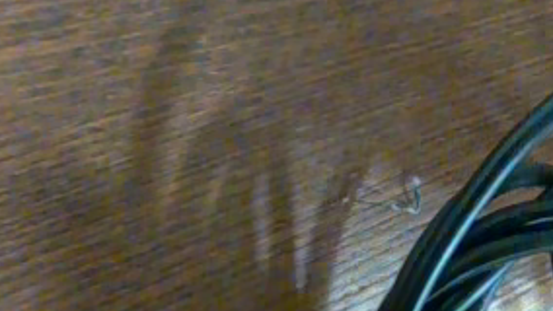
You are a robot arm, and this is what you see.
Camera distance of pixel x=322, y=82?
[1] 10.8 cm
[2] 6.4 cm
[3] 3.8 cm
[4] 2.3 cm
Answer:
1
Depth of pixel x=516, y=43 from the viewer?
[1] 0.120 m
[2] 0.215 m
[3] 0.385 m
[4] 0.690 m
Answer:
1
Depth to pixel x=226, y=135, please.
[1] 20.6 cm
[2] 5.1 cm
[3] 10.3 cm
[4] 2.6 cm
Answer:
3
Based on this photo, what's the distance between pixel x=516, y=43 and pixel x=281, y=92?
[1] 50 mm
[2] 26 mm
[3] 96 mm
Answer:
1
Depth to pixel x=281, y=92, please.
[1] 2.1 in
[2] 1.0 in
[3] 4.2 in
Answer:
3
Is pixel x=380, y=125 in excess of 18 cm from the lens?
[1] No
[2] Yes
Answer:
1
